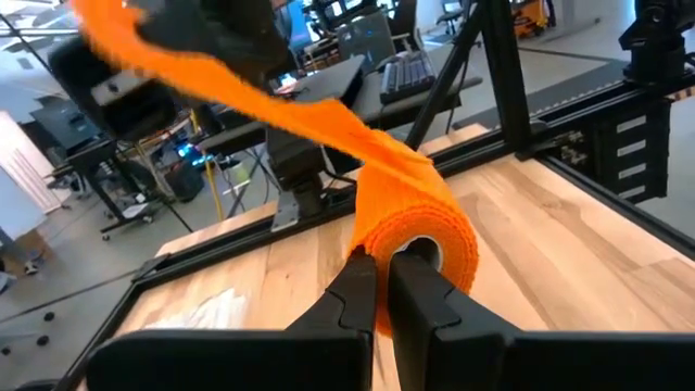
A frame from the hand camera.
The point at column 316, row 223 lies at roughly 0.62 metres from the camera.
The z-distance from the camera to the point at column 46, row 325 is 2.70 metres.
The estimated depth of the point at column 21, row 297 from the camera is 3.41 metres.
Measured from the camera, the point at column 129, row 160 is 3.90 metres away.
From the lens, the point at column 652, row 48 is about 0.53 metres away.
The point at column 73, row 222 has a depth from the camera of 4.76 metres.
